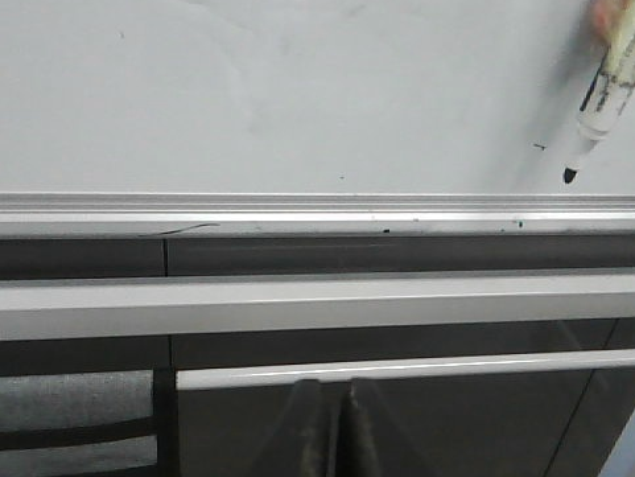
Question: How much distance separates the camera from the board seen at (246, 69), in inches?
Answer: From where the picture was taken, the board seen at (246, 69) is about 9.4 inches away.

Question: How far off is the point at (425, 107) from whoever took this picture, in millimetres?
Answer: The point at (425, 107) is at a depth of 259 millimetres.

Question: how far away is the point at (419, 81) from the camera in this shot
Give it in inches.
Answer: The camera is separated from the point at (419, 81) by 9.9 inches.

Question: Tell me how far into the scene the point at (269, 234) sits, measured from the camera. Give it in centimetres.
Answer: From where the picture was taken, the point at (269, 234) is about 27.9 centimetres away.

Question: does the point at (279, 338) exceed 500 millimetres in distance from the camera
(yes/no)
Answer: no

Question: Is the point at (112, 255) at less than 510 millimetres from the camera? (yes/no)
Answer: yes

